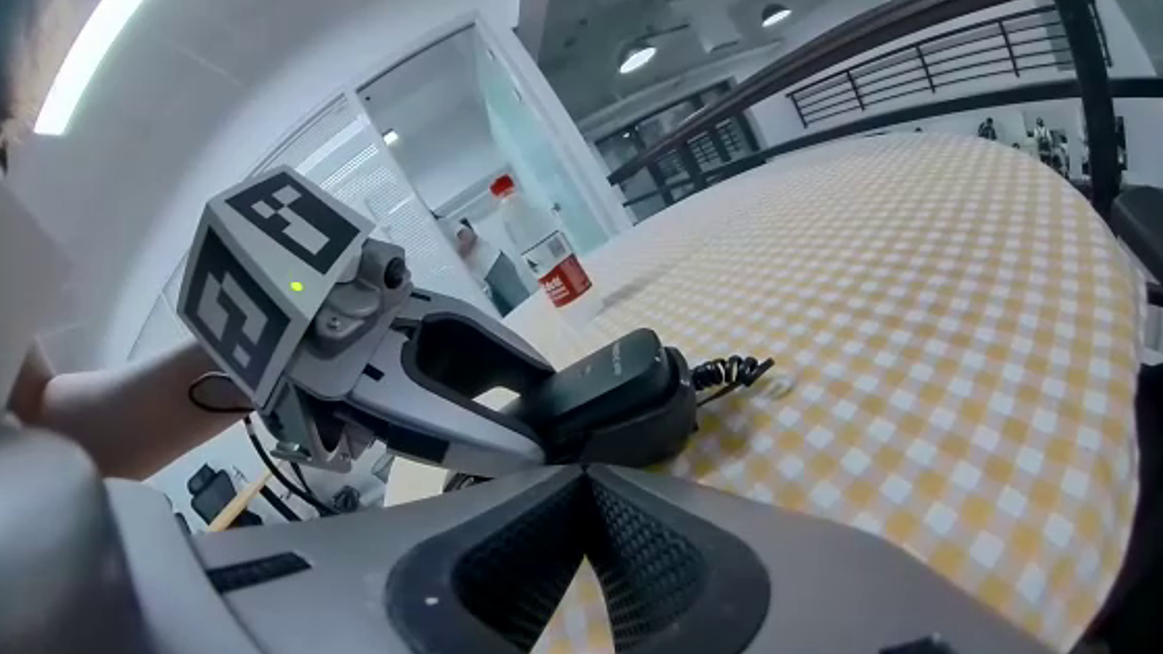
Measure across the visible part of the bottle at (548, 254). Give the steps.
Real size ≈ 19.2 cm
Opposite edges: (499, 176), (576, 297)
Size in pixels = √((576 − 499)² + (297 − 176)²) = 143 px
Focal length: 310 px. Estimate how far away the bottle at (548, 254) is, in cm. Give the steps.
Distance from the camera = focal length × real size / size in pixels = 310 × 19.2 / 143 = 41.6 cm
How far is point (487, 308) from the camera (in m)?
1.899
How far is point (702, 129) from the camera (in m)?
1.059
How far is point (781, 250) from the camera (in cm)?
28.4
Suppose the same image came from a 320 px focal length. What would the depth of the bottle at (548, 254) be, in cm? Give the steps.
Distance from the camera = focal length × real size / size in pixels = 320 × 19.2 / 143 = 43.0 cm
